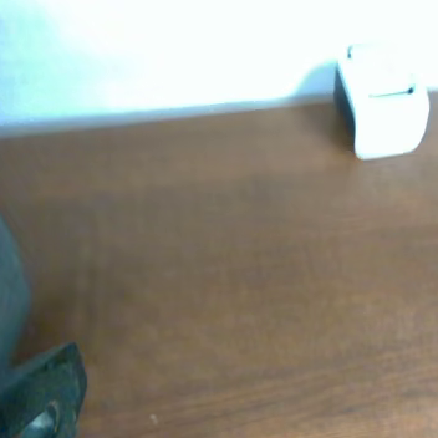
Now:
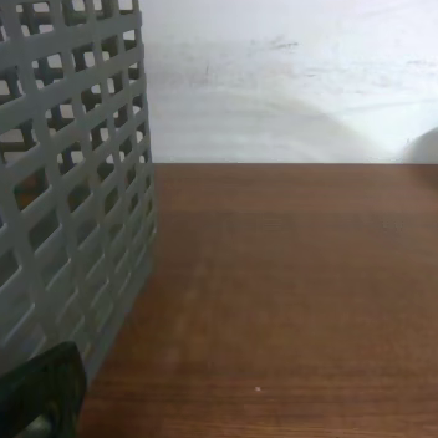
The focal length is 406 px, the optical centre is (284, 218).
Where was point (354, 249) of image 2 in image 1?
[238, 230]
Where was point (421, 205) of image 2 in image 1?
[305, 161]
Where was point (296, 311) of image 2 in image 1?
[184, 320]
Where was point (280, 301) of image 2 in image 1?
[168, 310]
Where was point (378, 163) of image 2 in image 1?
[264, 102]
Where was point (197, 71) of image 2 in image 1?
[27, 17]
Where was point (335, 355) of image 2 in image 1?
[222, 364]
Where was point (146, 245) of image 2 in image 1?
[12, 283]
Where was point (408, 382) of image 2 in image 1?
[286, 381]
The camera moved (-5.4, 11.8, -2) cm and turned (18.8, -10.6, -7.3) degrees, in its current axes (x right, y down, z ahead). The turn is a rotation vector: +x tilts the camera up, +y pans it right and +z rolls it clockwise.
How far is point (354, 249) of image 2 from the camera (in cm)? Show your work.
Match in image 1: (238, 230)
Lens distortion: small
Without the rotation = (238, 230) rotated by (-18.8, 10.6, 7.3) degrees = (303, 368)
Disparity in y = 368 - 249 = 119 px
Pixels from centre = 368 - 218 = 150 px
Depth = (focal length · move down - pixels from centre · move ahead) / disparity = (406 · 11.8 - 150 · (-2)) / 119 = (4790.8 - (-300)) / 119 = 5090.8 / 119 = 42.8 cm
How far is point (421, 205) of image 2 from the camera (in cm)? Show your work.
Match in image 1: (305, 161)
Lens distortion: small
Without the rotation = (305, 161) rotated by (-18.8, 10.6, 7.3) degrees = (382, 304)
Disparity in y = 304 - 205 = 99 px
Pixels from centre = 304 - 218 = 86 px
Depth = (focal length · move down - pixels from centre · move ahead) / disparity = (406 · 11.8 - 86 · (-2)) / 99 = (4790.8 - (-172)) / 99 = 4962.8 / 99 = 50.1 cm
